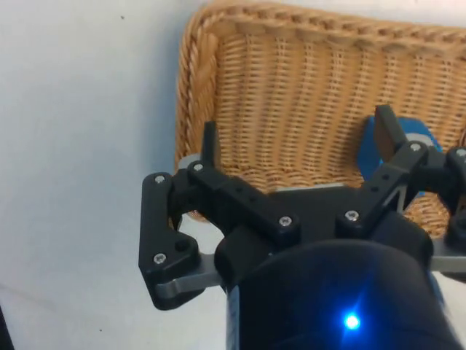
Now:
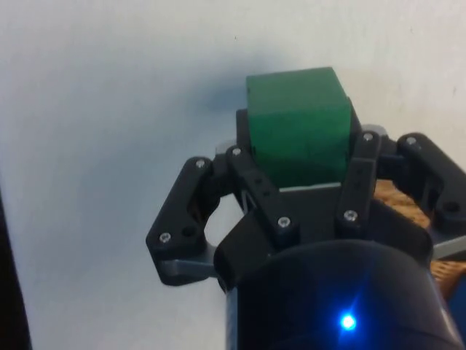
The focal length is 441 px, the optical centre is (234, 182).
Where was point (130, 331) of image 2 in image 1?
[68, 214]
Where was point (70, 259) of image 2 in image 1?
out of view
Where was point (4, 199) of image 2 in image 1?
out of view
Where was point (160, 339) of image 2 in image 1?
[98, 222]
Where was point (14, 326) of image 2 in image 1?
out of view
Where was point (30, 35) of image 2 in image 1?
out of view
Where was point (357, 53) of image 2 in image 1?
out of view
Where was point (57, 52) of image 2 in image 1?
out of view
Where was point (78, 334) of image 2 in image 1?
[18, 221]
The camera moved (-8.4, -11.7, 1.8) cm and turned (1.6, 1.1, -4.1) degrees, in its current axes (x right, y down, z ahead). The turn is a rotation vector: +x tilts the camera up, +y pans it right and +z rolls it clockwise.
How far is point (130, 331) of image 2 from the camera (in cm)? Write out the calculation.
In image 1: (68, 214)
Lens distortion: small
Corrected for the turn = (68, 214) rotated by (-1.6, -1.1, 4.1) degrees = (56, 214)
Disparity in y = 214 - 331 = -117 px
Pixels from centre = 214 - 182 = 32 px
Depth = (focal length · move down - pixels from centre · move ahead) / disparity = (441 · (-11.7) - 32 · 1.8) / (-117) = (-5159.7 - 57.6) / (-117) = -5217.3 / (-117) = 44.6 cm
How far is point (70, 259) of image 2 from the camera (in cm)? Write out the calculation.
In image 1: out of view, so can't triangulate
Estimated depth ≈ 39.9 cm
